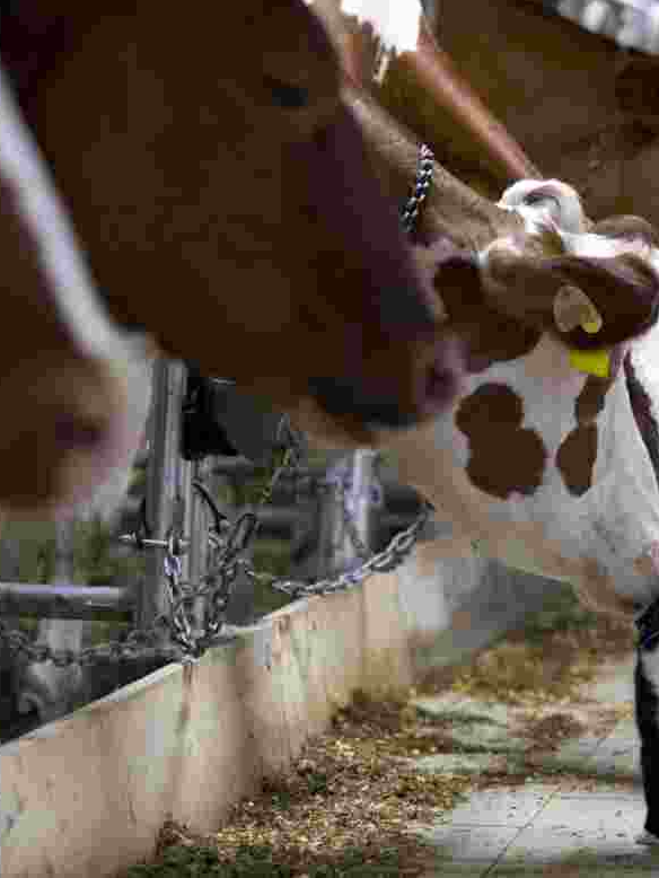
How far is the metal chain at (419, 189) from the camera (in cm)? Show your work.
Edge pixels: (430, 148), (406, 232)
True size: about 18.0 cm
Apparent size = sqrt((430 - 406)^2 + (232 - 148)^2) = 87 px
Focal length: about 2240 px
Distance = focal length * true size / apparent size = 2240 * 18.0 / 87 = 463.4 cm
